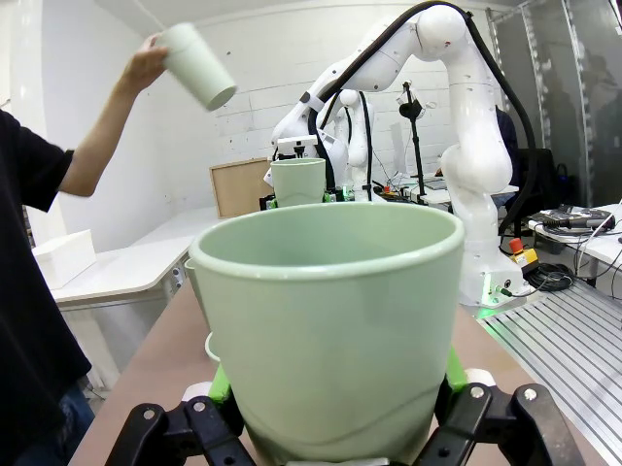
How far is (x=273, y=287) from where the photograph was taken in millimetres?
72

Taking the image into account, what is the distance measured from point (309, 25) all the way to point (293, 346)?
12.686 ft

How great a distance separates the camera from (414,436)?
0.319 feet

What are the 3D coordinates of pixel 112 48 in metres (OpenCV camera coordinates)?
(-1.606, -1.540, 2.183)

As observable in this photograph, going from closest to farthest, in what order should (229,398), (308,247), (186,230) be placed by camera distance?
(229,398), (308,247), (186,230)

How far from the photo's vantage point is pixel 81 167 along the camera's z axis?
0.545 meters

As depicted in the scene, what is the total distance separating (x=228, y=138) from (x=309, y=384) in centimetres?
361.5

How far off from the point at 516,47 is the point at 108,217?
4.204m

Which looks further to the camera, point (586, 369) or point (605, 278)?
point (605, 278)

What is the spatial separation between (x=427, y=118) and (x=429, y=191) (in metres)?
1.369

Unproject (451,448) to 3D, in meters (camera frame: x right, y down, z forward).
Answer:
(0.036, 0.054, 0.076)

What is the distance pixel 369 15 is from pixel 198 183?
2.600m

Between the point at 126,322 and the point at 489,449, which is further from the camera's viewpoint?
the point at 126,322

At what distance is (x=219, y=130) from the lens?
3.381 m

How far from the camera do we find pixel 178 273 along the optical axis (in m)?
1.274

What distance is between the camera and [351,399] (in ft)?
0.269

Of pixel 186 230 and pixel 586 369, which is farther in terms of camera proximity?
pixel 186 230

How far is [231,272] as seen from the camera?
0.249 ft

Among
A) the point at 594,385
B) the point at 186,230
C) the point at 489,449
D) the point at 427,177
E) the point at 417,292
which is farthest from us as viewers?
the point at 427,177

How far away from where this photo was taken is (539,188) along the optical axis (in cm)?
234.6

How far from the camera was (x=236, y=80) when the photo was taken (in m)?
3.265

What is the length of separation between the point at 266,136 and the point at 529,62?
9.648 ft

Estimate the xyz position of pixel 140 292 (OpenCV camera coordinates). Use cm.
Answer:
(-57.3, 17.2, 106.0)
